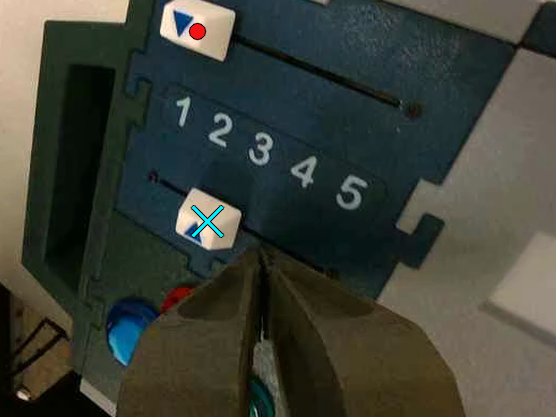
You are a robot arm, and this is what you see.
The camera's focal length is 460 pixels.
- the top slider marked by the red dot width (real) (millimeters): 19
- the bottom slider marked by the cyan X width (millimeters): 20
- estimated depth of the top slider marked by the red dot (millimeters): 123
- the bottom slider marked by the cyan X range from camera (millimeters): 140
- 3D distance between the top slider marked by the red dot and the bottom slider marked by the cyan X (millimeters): 55
